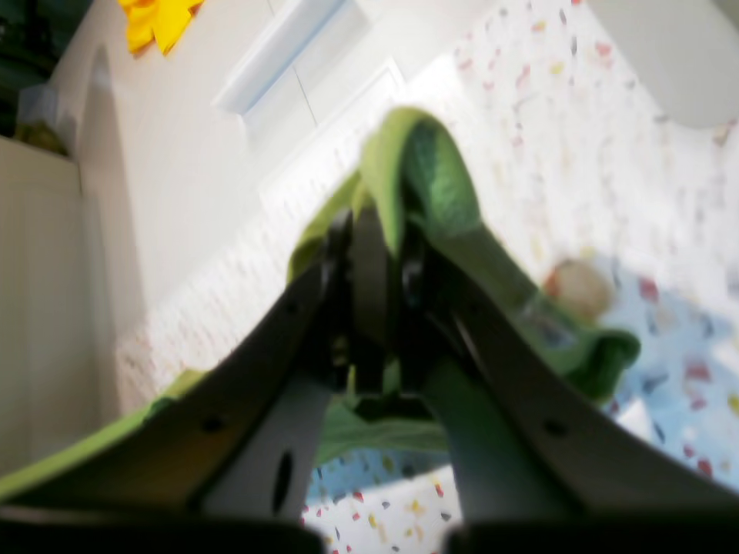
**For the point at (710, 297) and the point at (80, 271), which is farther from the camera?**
the point at (80, 271)

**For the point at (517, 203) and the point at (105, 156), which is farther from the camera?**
the point at (105, 156)

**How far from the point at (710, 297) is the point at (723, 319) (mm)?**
16 millimeters

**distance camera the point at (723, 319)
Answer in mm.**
267 millimeters

